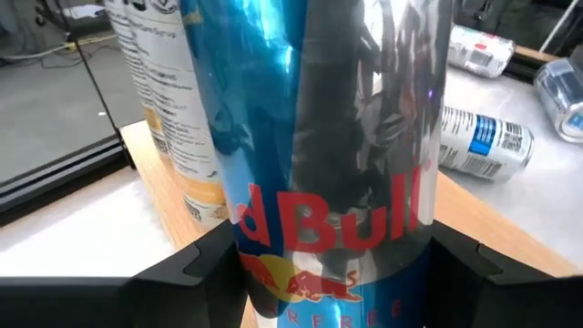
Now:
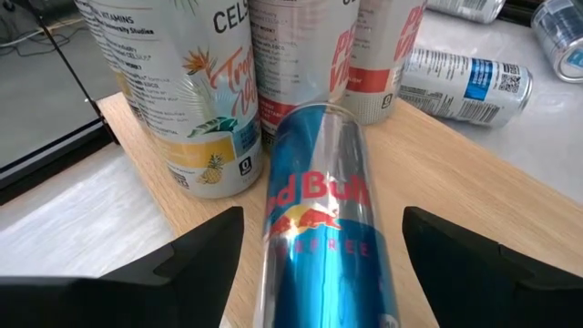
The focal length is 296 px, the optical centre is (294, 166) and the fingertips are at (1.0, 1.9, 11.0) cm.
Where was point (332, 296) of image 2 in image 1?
out of view
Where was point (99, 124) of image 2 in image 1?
[118, 148]
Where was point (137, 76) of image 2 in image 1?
[170, 121]
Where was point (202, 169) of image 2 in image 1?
[217, 205]
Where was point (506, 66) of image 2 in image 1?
[508, 126]
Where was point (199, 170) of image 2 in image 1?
[214, 207]
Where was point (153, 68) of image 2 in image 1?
[187, 117]
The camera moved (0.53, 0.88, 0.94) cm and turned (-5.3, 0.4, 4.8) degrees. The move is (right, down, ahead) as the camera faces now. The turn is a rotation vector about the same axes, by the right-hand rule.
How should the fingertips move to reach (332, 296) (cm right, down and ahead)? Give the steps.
Same point in image 1: out of view, so can't triangulate
Depth ≈ 8.6 cm
Right of the camera = (x - centre x) × depth / focal length = (332 - 294) × 8.6 / 296 = 1.1 cm
Down from the camera = (y - centre y) × depth / focal length = (296 - 166) × 8.6 / 296 = 3.8 cm
Offset = (right, down, depth) - fingertips = (1.1, 3.8, 8.6) - (1.0, 1.9, 11.0) = (0.1, 1.9, -2.4) cm
Between the fingers? maybe
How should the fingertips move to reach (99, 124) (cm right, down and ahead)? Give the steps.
Same point in image 1: (118, 148)
Lens distortion: small
With the camera's turn undone = (118, 148) rotated by (5.3, -0.4, -4.8) degrees = (112, 135)
Shift in x = 112 - 99 = 13 px
Pixels from centre = 112 - 294 = -182 px
Depth = (focal length × move right - pixels from centre × move ahead) / shift = (296 × 0.53 - (-182) × 0.94) / 13 = (156.88 - (-171.08)) / 13 = 327.96 / 13 = 25.2 cm
Right of the camera ≈ -16.8 cm
Down from the camera ≈ -3.6 cm
Offset = (right, down, depth) - fingertips = (-16.8, -3.6, 25.2) - (1.0, 1.9, 11.0) = (-17.8, -5.5, 14.2) cm
Between the fingers? no
